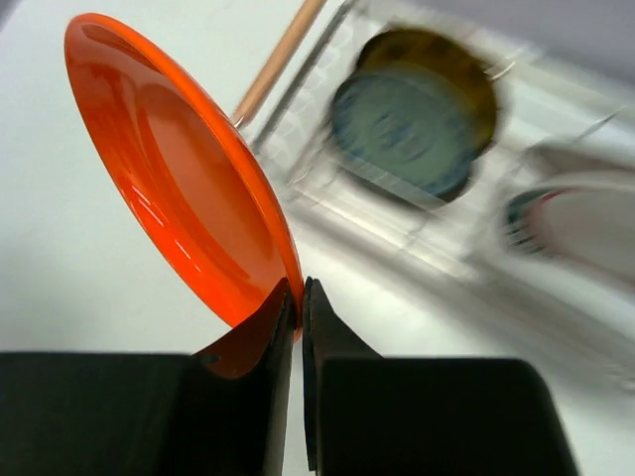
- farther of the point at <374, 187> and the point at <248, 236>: The point at <374, 187>
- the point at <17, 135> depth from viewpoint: 55 cm
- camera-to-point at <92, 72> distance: 17 cm
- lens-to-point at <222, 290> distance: 21 cm
